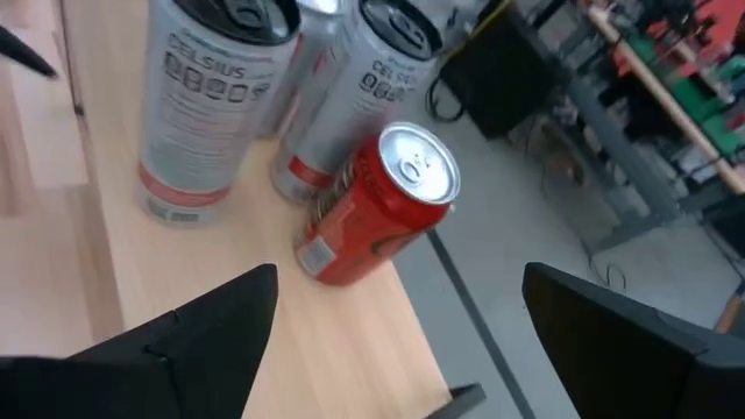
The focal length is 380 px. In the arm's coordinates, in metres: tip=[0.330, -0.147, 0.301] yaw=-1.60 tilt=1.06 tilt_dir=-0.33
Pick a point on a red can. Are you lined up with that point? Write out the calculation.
Red can: pixel (378, 204)
Where the gripper would land if lowered straight down: (259, 383)
Gap right in the picture ≈ 0.023 m
Gap up in the picture ≈ 0.071 m
Picture right, in the arm's axes = (cos(yaw), sin(yaw)) = (cos(-1.60), sin(-1.60)) = (-0.029, -1.000)
Picture up, in the arm's axes = (-sin(yaw), cos(yaw)) = (1.000, -0.029)
Move = gap right × picture right + gap up × picture up = 0.023 × (-0.029, -1.000) + 0.071 × (1.000, -0.029) = (0.070, -0.025) m
Target = tip + move = (0.330, -0.147) + (0.070, -0.025) = (0.400, -0.172) m
Distance to move = √(0.070² + (-0.025)²) = 0.074 m
Lined up (within 0.02 m)? 0.074 ≥ 0.02, so no
